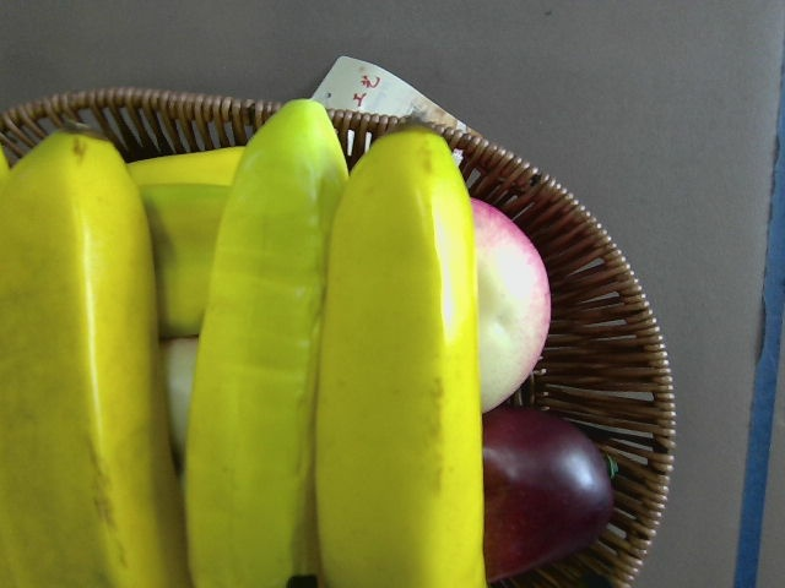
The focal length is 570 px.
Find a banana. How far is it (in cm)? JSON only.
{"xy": [399, 434], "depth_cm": 12.8}
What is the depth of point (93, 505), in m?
0.135
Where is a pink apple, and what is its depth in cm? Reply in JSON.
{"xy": [513, 294], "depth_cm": 17.2}
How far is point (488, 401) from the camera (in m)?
0.177
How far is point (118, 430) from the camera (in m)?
0.140
